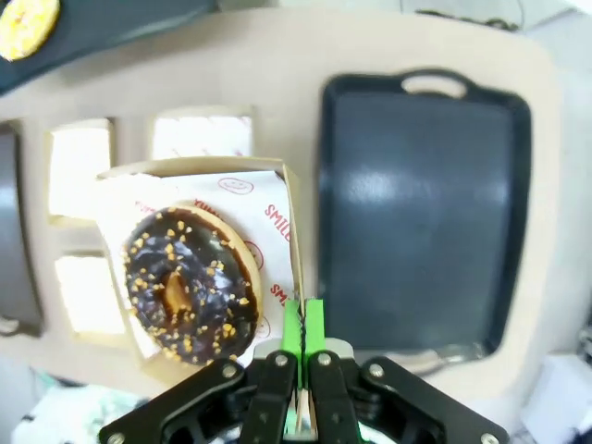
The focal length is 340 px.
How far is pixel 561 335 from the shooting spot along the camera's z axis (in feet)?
4.477

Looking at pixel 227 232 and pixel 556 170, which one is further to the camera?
pixel 556 170

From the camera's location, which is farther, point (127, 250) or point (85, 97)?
point (85, 97)

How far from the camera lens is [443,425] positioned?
2.82 inches

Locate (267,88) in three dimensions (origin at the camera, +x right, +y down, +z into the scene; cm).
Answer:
(-3.6, -17.4, 38.9)

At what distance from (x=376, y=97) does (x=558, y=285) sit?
1474mm

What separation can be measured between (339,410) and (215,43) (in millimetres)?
429

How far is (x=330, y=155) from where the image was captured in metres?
0.393

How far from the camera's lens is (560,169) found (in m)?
0.393

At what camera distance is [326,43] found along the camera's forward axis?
0.375 m

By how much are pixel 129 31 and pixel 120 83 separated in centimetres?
16.7

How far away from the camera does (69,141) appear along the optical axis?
1.339 ft

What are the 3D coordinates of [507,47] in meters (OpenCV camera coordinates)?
(0.298, -0.258, 0.361)

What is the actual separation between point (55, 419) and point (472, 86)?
3.339ft

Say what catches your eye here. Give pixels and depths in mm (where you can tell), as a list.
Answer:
- paper-lined brown cardboard box (199, 166): 146 mm
- dark chocolate ring donut (190, 282)

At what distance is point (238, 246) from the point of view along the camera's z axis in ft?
0.463

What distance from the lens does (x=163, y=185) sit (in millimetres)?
149

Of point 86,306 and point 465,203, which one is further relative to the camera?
point 86,306
